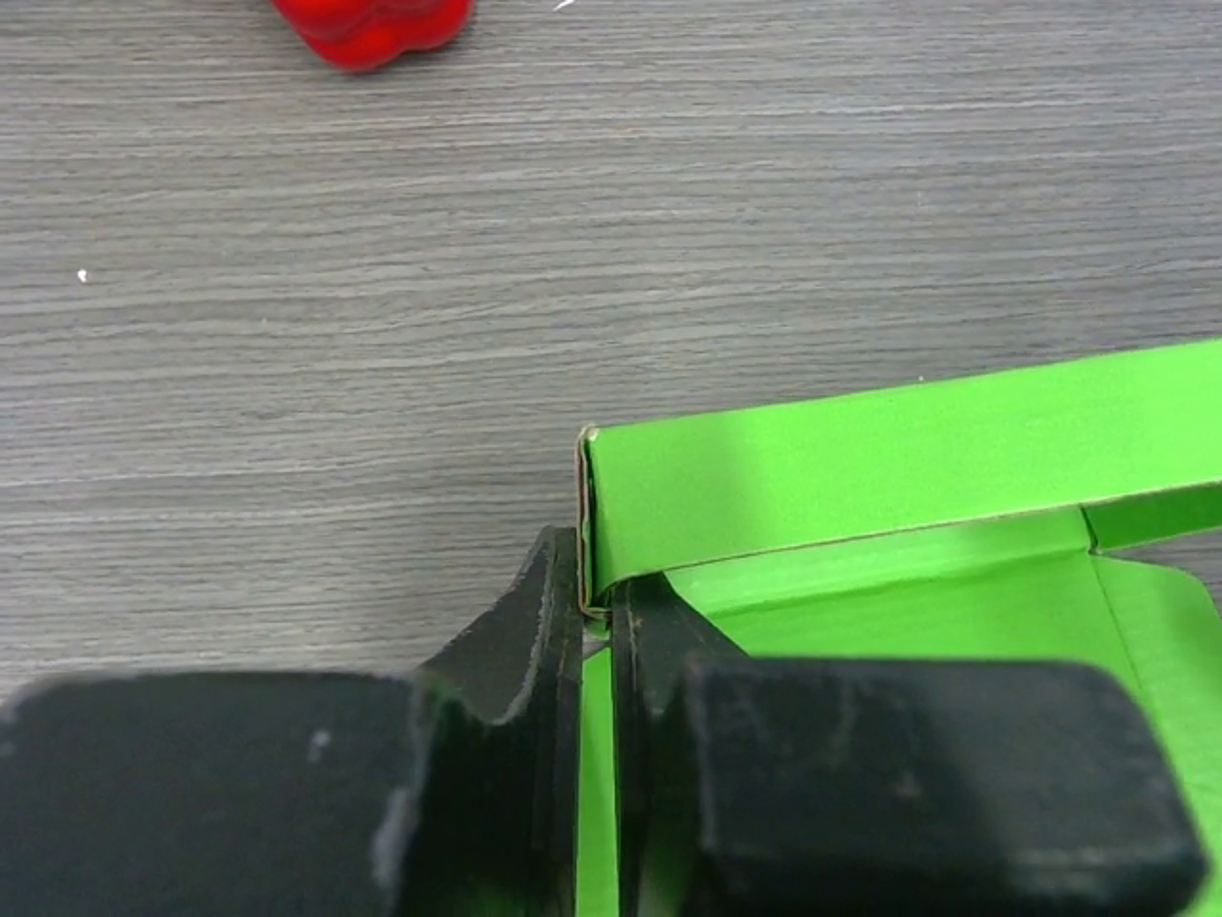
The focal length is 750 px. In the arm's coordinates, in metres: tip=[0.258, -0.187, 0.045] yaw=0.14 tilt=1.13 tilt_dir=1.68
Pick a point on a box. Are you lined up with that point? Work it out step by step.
Box: at (940, 520)
Where the gripper would land if lowered straight down: (595, 554)
Offset right in the picture: about 0.045 m
Offset up in the picture: about -0.002 m
Picture right, in the arm's axes = (cos(yaw), sin(yaw)) = (cos(0.14), sin(0.14)) = (0.990, 0.140)
Picture up, in the arm's axes = (-sin(yaw), cos(yaw)) = (-0.140, 0.990)
Move = offset right * picture right + offset up * picture up = 0.045 * (0.990, 0.140) + (-0.002) * (-0.140, 0.990) = (0.045, 0.004) m
Goal = tip + move = (0.258, -0.187) + (0.045, 0.004) = (0.303, -0.183) m
Length of the move = sqrt(0.045^2 + 0.004^2) = 0.045 m
Lined up (within 0.02 m)? 0.045 >= 0.02, so no
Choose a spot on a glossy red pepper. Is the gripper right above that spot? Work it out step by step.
Glossy red pepper: at (350, 33)
Where the gripper would land if lowered straight down: (595, 554)
Offset right in the picture: about -0.060 m
Offset up in the picture: about 0.130 m
Picture right, in the arm's axes = (cos(yaw), sin(yaw)) = (cos(0.14), sin(0.14)) = (0.990, 0.140)
Picture up, in the arm's axes = (-sin(yaw), cos(yaw)) = (-0.140, 0.990)
Move = offset right * picture right + offset up * picture up = -0.060 * (0.990, 0.140) + 0.130 * (-0.140, 0.990) = (-0.078, 0.120) m
Goal = tip + move = (0.258, -0.187) + (-0.078, 0.120) = (0.180, -0.067) m
Length of the move = sqrt((-0.078)^2 + 0.120^2) = 0.143 m
Lined up (within 0.02 m)? 0.143 >= 0.02, so no
